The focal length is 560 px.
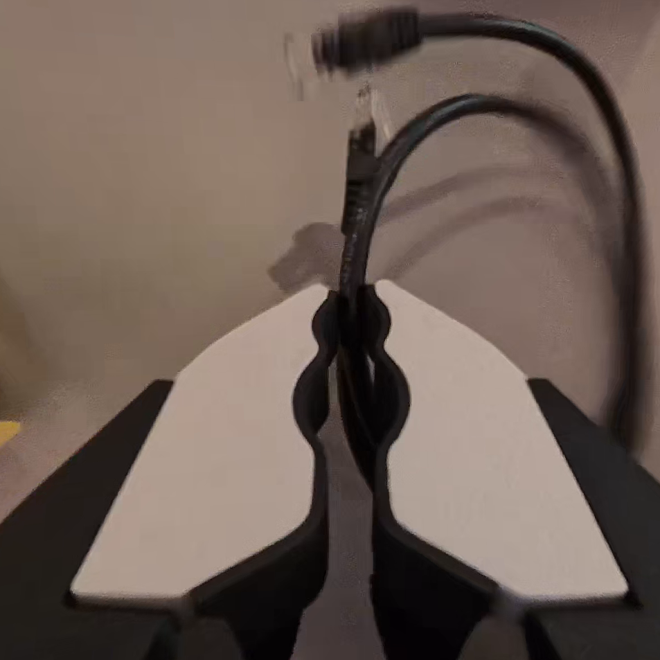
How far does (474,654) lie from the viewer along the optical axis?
0.056 m

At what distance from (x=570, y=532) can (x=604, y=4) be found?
258 mm

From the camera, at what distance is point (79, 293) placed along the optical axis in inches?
7.66

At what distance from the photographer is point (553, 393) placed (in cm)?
9.0

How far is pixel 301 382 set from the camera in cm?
9.5

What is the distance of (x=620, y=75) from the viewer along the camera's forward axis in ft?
0.774

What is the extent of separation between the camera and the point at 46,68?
204mm

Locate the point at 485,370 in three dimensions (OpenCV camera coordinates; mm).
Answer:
(28, 7, 96)

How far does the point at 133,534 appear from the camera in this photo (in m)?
0.071

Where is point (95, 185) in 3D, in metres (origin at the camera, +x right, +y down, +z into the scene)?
(-0.081, -0.051, 0.201)

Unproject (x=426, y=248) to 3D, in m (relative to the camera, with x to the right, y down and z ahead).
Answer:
(0.038, -0.032, 0.213)

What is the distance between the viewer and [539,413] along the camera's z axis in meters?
0.086

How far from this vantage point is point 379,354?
10.1 cm
